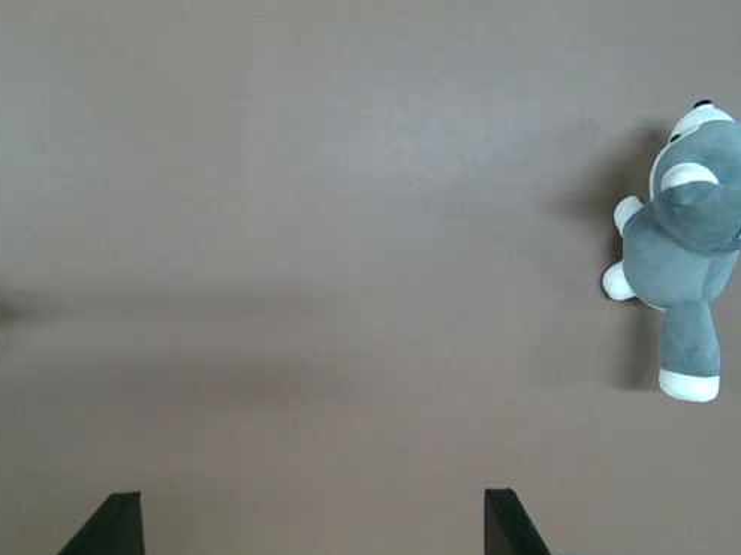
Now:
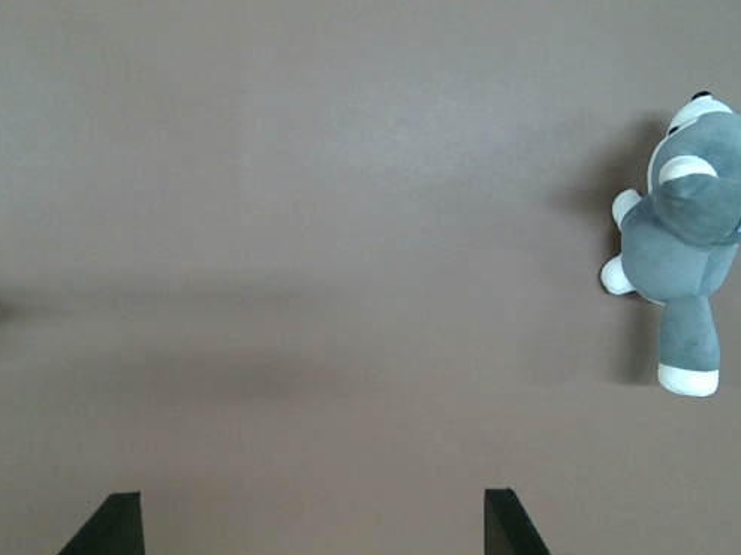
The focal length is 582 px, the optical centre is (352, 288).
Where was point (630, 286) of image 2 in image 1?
[632, 292]
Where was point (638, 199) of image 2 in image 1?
[640, 206]
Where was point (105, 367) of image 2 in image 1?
[109, 368]
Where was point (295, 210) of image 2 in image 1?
[300, 214]
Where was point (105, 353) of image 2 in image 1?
[109, 355]
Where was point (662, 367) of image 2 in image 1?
[663, 372]
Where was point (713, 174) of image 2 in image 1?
[714, 181]
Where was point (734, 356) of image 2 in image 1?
[735, 362]
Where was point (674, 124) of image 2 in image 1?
[676, 132]
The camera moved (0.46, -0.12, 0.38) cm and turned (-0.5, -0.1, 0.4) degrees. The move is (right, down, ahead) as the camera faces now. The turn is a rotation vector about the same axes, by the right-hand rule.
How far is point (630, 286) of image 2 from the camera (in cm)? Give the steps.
Same point in image 1: (632, 292)
Lens distortion: small
Corrected for the turn = (632, 292) rotated by (0.5, 0.1, -0.4) degrees = (633, 285)
Parallax in x = 633 - 630 = 3 px, too small to triangulate
Depth by eye ≈ 60.6 cm
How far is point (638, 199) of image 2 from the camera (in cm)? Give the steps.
Same point in image 1: (640, 206)
Lens distortion: small
Corrected for the turn = (640, 206) rotated by (0.5, 0.1, -0.4) degrees = (641, 199)
Parallax in x = 641 - 638 = 3 px, too small to triangulate
Depth by eye ≈ 59.1 cm
